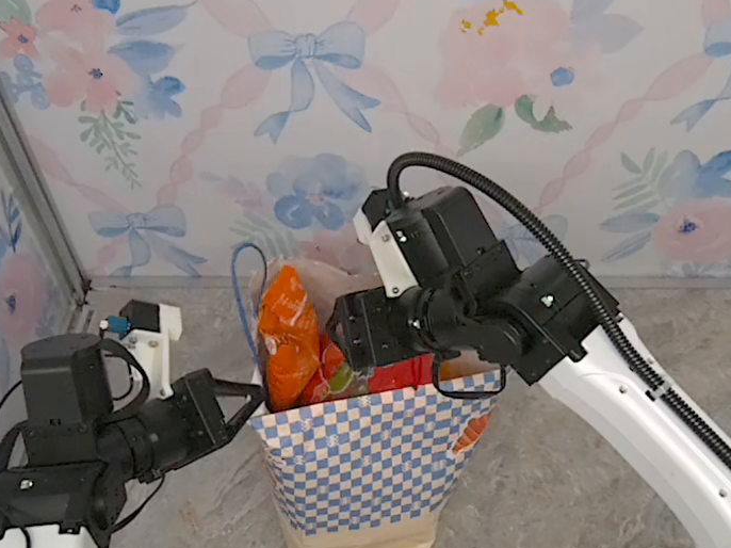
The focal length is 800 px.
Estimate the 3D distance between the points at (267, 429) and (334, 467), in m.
0.08
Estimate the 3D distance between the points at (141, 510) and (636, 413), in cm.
41.3
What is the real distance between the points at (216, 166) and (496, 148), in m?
0.39
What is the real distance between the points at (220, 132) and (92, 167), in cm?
19.5
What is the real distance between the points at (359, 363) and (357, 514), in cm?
21.6
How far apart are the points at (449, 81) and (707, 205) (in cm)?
42.9
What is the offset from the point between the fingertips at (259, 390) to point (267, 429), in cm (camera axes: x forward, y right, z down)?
-1.8, 1.1, 3.5
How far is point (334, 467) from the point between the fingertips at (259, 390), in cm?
10.6
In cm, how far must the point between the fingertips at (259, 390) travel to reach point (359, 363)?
12.3
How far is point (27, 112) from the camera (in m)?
1.04
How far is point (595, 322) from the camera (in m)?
0.54
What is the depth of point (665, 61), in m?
1.00
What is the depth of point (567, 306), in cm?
54.4
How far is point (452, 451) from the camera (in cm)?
85.4
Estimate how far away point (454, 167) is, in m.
0.55
